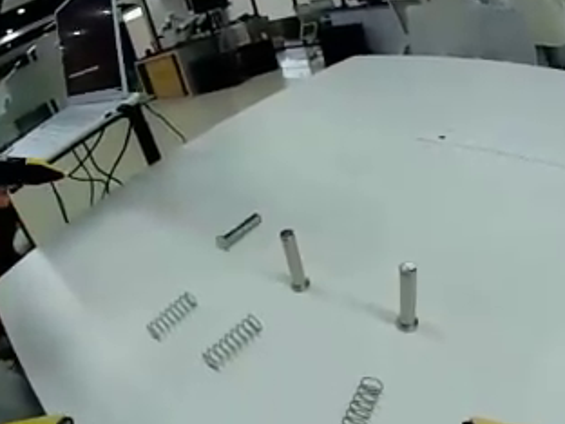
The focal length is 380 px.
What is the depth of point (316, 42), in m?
4.69
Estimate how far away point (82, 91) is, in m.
0.69
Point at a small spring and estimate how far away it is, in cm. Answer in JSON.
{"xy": [178, 310], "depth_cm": 36.0}
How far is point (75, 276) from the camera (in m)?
0.47
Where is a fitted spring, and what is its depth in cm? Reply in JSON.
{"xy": [363, 401], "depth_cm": 23.7}
